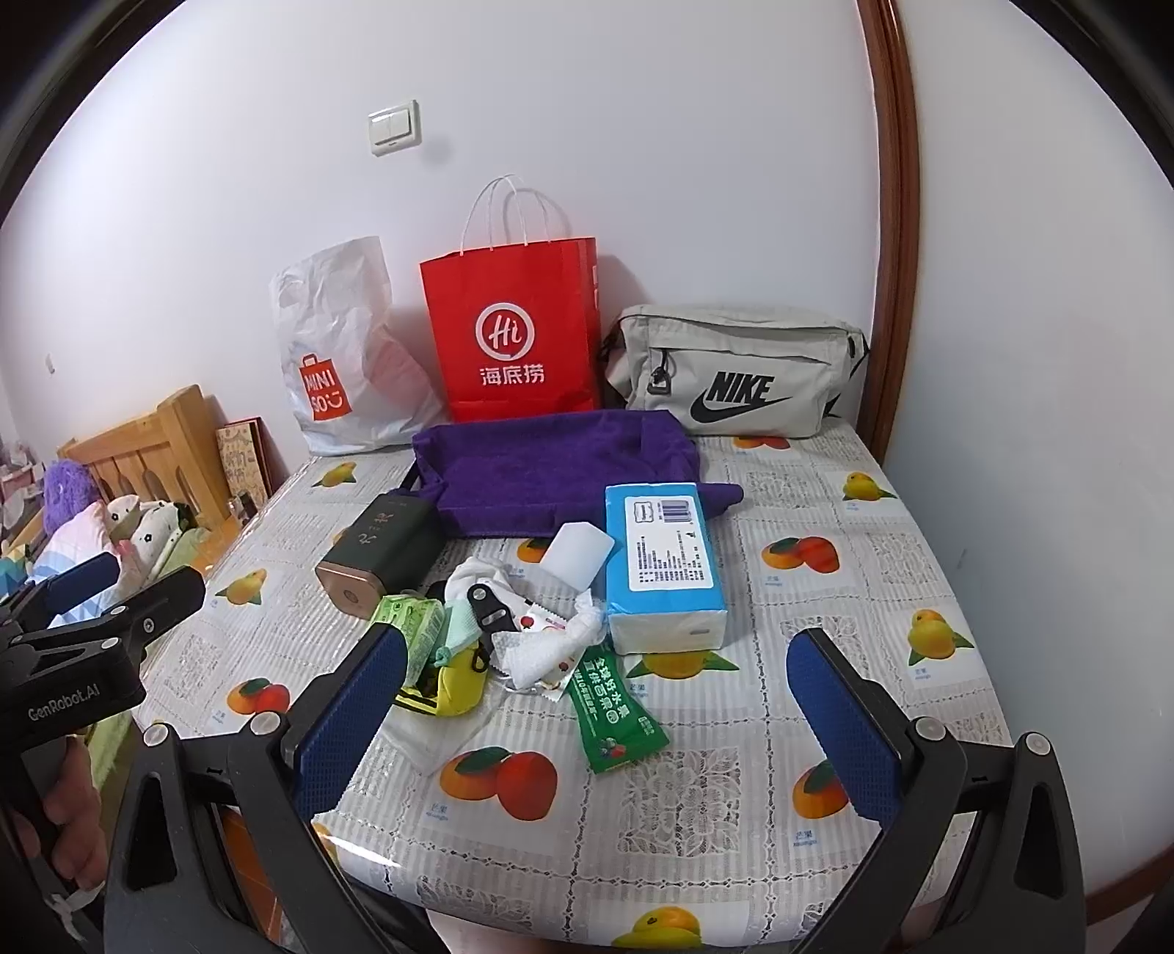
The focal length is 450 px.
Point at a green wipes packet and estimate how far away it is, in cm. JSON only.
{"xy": [617, 730], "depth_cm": 28.7}
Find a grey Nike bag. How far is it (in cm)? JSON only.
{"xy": [727, 369], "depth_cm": 57.1}
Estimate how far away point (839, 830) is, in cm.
20.6
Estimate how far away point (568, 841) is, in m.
0.227
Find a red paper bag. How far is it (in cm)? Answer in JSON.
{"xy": [515, 312], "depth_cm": 56.8}
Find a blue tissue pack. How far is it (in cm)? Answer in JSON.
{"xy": [666, 604], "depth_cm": 31.9}
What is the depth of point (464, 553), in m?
0.460
